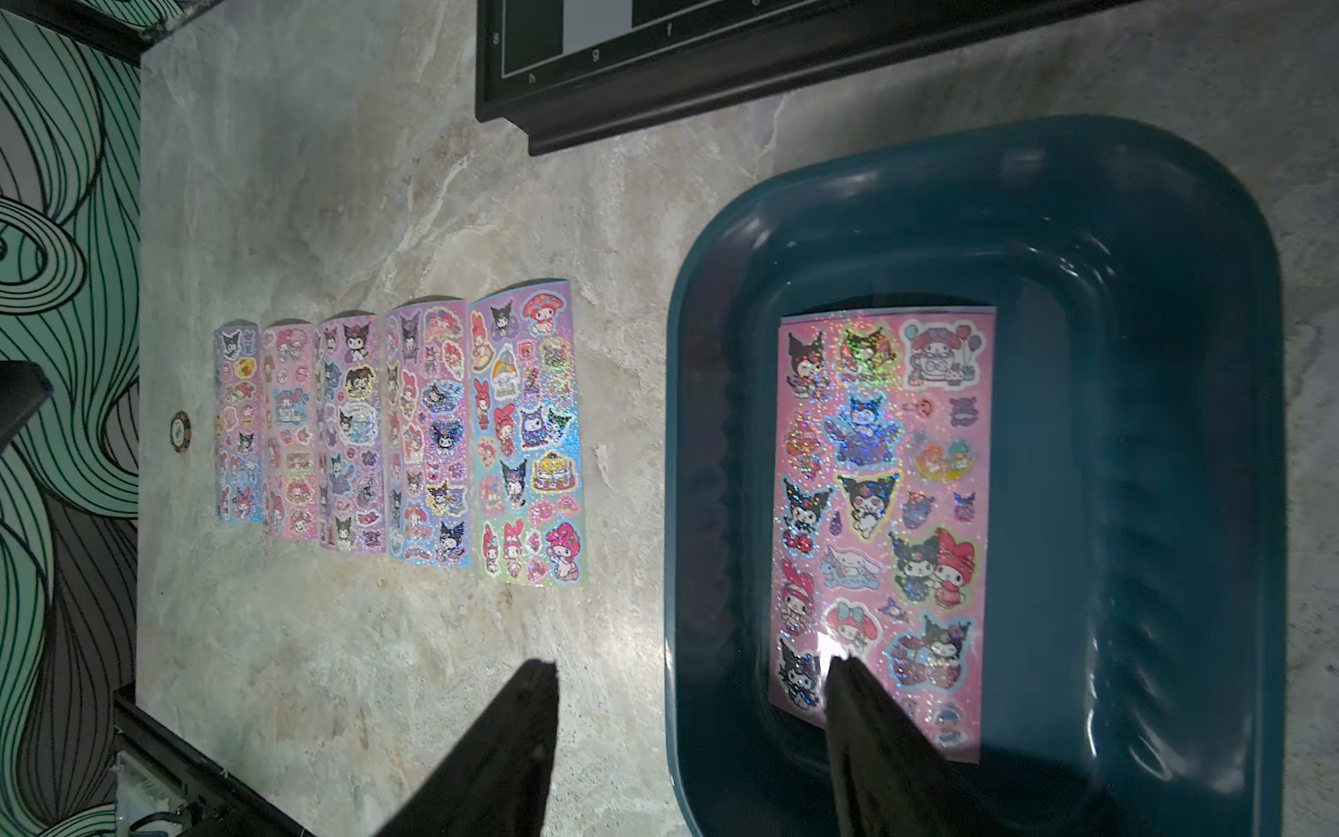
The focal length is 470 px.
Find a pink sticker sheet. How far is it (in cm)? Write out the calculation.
Pixel: (290, 373)
Endpoints: (289, 323), (289, 539)
Size in pixels = 539 − 323 = 216 px
Physical size ≈ 17.1 cm
Depth = focal length × physical size ÷ size in pixels = 470 × 17.1 ÷ 216 = 37.2 cm
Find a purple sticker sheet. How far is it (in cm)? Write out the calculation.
Pixel: (351, 501)
Endpoints: (345, 317), (353, 551)
Size in pixels = √((353 − 345)² + (551 − 317)²) = 234 px
Physical size ≈ 16.8 cm
Depth = focal length × physical size ÷ size in pixels = 470 × 16.8 ÷ 234 = 33.7 cm
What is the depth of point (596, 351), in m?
0.266
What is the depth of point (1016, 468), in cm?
17.6
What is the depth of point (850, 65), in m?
0.207
